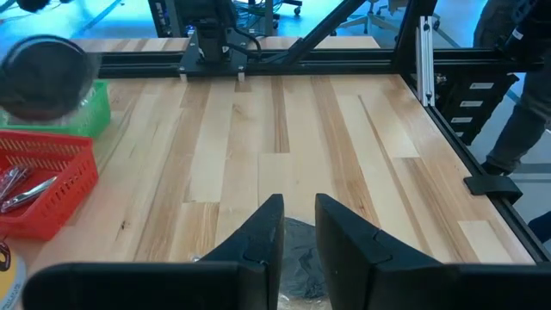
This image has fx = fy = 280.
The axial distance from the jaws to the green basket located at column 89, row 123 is 270 mm.
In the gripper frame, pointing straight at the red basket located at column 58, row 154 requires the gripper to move down.
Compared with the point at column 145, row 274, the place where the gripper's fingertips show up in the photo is higher.
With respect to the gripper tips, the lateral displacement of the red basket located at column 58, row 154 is 277 mm left.
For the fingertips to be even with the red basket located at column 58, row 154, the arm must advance 218 mm.
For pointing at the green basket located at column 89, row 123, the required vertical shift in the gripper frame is down.
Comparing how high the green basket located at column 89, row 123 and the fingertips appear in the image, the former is higher.
